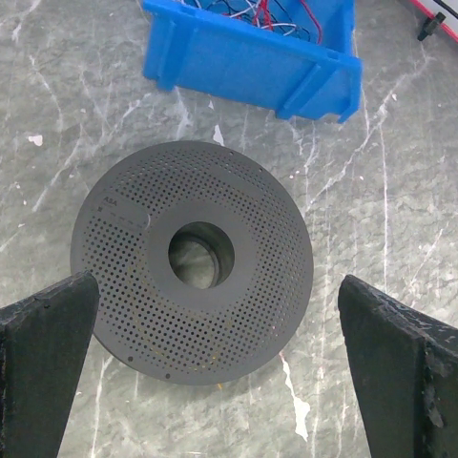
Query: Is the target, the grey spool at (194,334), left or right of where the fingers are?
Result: left
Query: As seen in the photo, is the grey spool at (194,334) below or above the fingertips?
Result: below
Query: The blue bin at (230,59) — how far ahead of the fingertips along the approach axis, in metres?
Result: 0.299
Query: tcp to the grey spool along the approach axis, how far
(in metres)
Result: 0.056
